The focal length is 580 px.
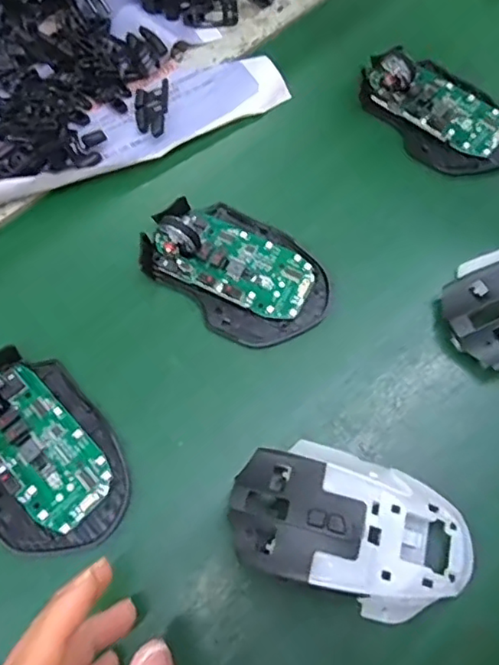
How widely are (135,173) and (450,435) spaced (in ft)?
0.832

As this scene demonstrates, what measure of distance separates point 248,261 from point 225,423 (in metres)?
0.095

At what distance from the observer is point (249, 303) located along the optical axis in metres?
0.337

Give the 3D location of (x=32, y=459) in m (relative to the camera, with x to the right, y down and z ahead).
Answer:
(-0.113, 0.065, 0.307)

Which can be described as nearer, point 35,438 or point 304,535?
point 304,535

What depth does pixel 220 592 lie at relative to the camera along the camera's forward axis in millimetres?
300

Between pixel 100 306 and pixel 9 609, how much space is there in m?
0.169

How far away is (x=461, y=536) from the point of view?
296 millimetres

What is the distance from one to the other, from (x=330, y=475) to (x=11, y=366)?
18.2 cm

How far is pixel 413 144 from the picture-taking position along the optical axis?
0.384 m

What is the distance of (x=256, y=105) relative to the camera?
1.268 feet

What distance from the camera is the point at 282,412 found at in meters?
0.325

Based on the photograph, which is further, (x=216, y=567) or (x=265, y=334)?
(x=265, y=334)

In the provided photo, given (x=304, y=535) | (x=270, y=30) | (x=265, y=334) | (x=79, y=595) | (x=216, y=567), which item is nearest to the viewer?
(x=79, y=595)

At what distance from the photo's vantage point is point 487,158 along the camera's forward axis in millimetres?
373

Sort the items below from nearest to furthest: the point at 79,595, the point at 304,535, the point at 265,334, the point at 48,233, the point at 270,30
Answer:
1. the point at 79,595
2. the point at 304,535
3. the point at 265,334
4. the point at 48,233
5. the point at 270,30

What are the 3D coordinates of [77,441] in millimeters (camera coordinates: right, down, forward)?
(-91, 57, 312)

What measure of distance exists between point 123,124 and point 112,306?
0.129m

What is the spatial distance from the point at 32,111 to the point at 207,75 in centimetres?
12.5

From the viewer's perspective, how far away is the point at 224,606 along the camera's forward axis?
298 millimetres

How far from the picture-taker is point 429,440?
0.320 meters

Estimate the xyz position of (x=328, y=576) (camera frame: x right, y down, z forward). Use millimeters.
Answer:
(34, 106, 268)
